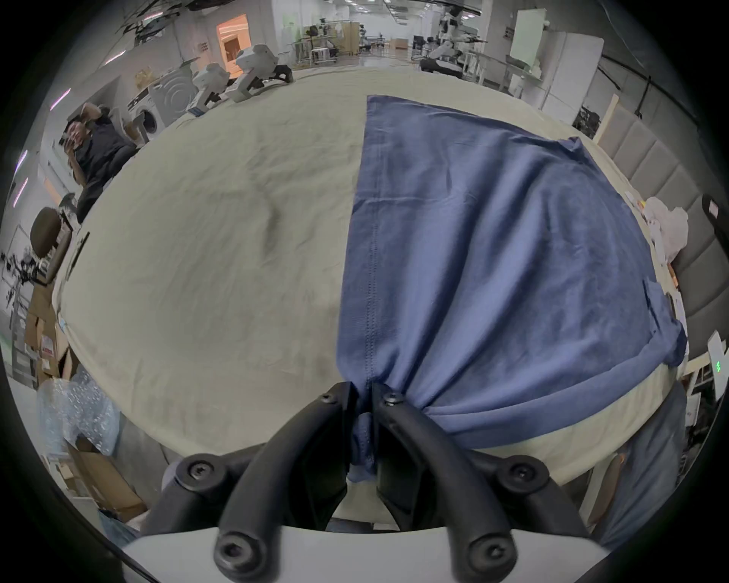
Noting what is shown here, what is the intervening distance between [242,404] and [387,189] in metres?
0.176

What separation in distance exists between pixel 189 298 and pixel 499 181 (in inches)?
11.11

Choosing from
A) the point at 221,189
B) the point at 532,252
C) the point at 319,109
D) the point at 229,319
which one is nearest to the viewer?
the point at 229,319

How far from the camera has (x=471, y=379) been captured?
0.115m

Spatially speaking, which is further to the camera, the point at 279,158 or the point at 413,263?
the point at 279,158

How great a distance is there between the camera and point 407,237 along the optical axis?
0.142 metres

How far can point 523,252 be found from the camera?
0.448ft

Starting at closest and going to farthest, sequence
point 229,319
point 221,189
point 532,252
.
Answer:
1. point 229,319
2. point 532,252
3. point 221,189

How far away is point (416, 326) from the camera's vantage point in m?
0.118

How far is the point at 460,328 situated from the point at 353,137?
21.9 centimetres

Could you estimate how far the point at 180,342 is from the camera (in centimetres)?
10.8

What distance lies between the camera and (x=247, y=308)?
119 millimetres

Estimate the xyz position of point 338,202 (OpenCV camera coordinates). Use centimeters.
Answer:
(-2.0, -6.7, 15.3)

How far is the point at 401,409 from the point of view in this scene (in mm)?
78

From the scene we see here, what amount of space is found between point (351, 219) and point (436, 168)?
0.320 ft

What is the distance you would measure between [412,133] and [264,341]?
0.802 feet

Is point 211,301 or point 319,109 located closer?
point 211,301

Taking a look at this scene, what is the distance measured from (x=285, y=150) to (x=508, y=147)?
0.875ft

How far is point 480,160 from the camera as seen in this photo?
17.3 centimetres

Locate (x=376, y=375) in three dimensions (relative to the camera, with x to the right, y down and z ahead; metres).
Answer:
(0.006, 0.043, 0.106)

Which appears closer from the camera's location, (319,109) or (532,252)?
(532,252)

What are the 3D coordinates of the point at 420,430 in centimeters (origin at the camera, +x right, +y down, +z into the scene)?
(2.0, 4.9, 6.4)

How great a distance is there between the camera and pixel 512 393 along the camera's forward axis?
0.107 meters
